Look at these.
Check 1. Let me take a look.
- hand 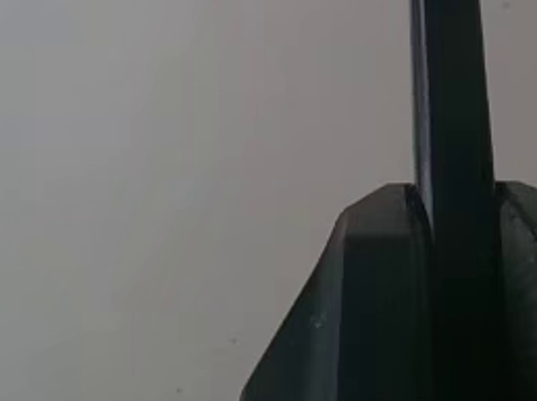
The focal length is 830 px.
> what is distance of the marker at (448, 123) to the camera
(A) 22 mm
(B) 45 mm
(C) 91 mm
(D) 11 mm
C
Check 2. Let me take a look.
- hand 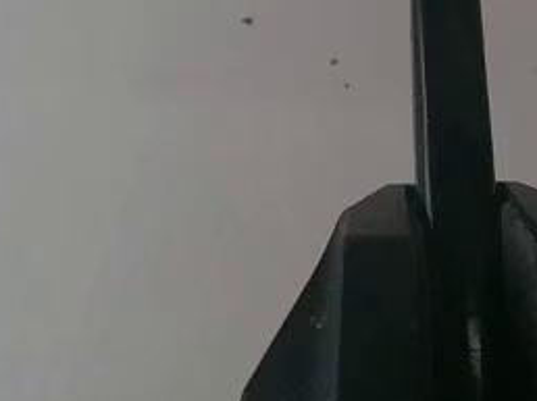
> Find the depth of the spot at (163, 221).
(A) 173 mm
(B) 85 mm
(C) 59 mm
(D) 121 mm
A
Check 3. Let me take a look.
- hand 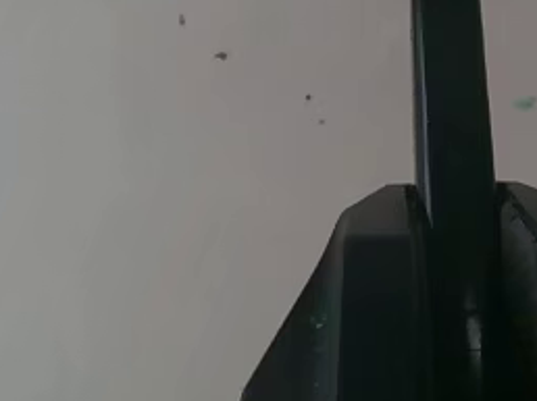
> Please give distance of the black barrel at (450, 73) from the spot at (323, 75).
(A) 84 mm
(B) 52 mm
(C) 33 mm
A
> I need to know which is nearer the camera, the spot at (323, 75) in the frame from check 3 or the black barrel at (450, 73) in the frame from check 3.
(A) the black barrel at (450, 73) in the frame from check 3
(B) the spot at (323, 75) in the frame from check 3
A
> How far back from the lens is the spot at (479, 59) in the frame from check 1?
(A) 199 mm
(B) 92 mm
B
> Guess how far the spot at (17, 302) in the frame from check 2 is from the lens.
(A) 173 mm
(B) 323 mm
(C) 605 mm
A
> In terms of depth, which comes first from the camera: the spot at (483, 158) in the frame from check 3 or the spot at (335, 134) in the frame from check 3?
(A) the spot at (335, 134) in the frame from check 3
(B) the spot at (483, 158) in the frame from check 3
B
